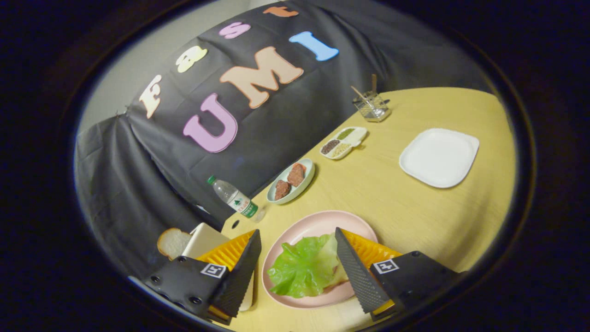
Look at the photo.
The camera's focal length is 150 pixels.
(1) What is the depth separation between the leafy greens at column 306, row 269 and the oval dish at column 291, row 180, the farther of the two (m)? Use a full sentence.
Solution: How much farther the oval dish at column 291, row 180 is than the leafy greens at column 306, row 269 from the camera: 0.364 m.
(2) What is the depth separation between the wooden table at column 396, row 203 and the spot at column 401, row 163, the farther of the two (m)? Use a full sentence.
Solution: How much farther the spot at column 401, row 163 is than the wooden table at column 396, row 203 from the camera: 0.036 m.
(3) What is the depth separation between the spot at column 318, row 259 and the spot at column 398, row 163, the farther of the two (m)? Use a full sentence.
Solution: How much farther the spot at column 398, row 163 is than the spot at column 318, row 259 from the camera: 0.097 m.
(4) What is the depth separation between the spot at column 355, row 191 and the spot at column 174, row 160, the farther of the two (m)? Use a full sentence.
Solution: How much farther the spot at column 174, row 160 is than the spot at column 355, row 191 from the camera: 0.412 m.
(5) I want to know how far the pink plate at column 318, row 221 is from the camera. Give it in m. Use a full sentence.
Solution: The distance between the lens and the pink plate at column 318, row 221 is 0.274 m.
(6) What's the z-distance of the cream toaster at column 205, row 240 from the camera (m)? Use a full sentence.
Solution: From where the picture was taken, the cream toaster at column 205, row 240 is about 0.227 m away.
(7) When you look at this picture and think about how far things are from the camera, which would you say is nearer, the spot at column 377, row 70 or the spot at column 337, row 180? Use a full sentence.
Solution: Of the spot at column 337, row 180 and the spot at column 377, row 70, the one nearer the lens is the spot at column 337, row 180.
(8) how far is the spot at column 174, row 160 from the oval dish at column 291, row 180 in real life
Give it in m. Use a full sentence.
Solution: From the oval dish at column 291, row 180 to the spot at column 174, row 160 it is 0.785 m.
